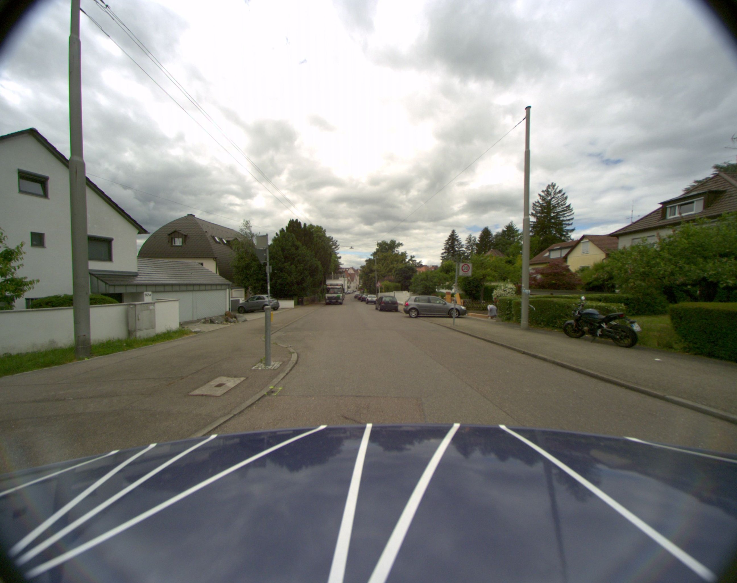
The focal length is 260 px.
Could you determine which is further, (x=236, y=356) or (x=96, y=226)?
(x=96, y=226)

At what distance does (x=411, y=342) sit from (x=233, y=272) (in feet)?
94.8

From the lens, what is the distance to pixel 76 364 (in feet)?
19.1

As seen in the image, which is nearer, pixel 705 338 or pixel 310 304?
pixel 705 338

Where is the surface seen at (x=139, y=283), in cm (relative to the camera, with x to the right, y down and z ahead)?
(-1316, -63, 1477)

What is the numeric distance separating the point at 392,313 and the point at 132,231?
1777 cm

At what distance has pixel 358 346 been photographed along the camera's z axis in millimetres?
8019

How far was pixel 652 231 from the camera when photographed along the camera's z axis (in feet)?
77.2

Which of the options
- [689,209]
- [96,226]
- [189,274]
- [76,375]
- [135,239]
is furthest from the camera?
[689,209]

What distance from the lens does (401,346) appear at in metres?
7.97

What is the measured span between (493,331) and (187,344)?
11.3 metres

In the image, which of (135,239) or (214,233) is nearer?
(135,239)

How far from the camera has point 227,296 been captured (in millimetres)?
21326

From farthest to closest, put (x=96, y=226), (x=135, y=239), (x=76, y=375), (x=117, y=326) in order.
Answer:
(x=135, y=239) > (x=96, y=226) > (x=117, y=326) > (x=76, y=375)

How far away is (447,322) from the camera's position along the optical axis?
48.8 feet

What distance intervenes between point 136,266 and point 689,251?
24.4m

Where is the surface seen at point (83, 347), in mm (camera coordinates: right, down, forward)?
(-6561, 1213, 5927)

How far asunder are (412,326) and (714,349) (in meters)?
9.10

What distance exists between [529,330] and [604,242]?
35.3m

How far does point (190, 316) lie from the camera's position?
18.0m

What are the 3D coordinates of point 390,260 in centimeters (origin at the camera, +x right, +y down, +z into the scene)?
(464, -752, 5796)

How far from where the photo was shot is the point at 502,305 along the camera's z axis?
14206mm

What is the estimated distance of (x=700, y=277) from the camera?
7.13 meters
